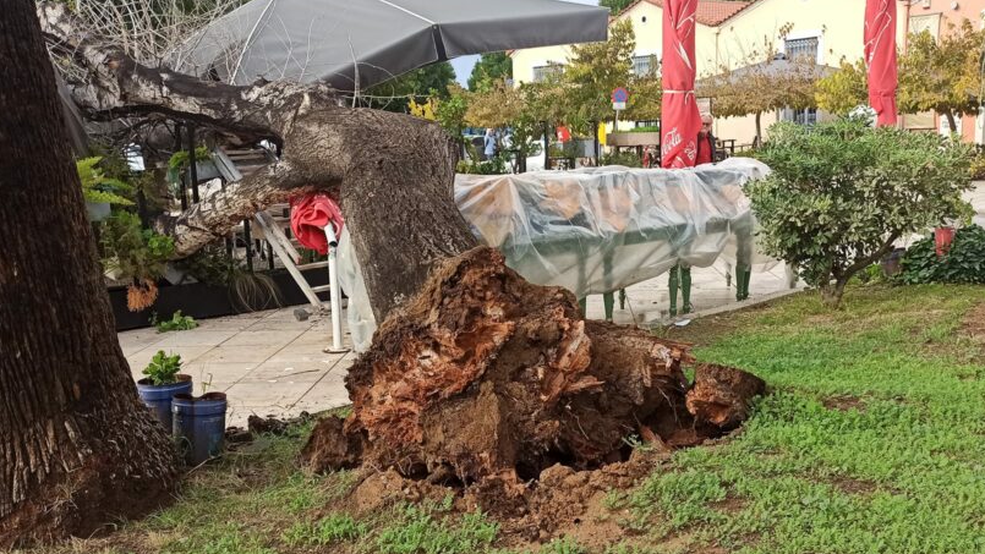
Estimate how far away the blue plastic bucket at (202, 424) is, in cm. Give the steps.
Edges: (199, 395), (199, 464)
True size ≈ 32.1 cm
Size in pixels = 464 - 395 = 69 px
Focal length ≈ 910 px
Depth = focal length * true size / size in pixels = 910 * 32.1 / 69 = 423.3 cm
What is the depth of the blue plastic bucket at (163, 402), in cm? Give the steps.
Edges: (169, 382), (169, 432)
True size ≈ 23.6 cm
Size in pixels = 432 - 382 = 50 px
Depth = focal length * true size / size in pixels = 910 * 23.6 / 50 = 429.5 cm
